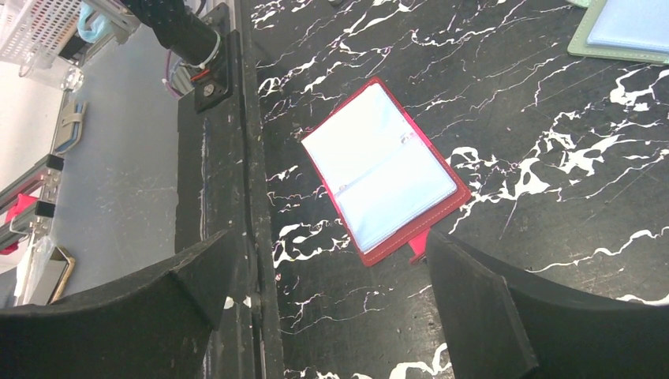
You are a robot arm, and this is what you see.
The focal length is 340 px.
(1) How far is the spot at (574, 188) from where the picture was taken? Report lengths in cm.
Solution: It's roughly 23.1 centimetres from the lens.
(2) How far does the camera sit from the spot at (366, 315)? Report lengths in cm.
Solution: I'd estimate 28.1 centimetres.
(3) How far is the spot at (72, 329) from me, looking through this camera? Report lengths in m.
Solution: I'd say 0.060 metres.
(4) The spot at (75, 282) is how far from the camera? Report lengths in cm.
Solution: Estimated at 54.5 centimetres.
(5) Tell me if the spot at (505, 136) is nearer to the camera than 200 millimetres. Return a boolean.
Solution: false
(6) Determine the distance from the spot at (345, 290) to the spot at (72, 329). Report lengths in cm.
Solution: About 25.1 centimetres.
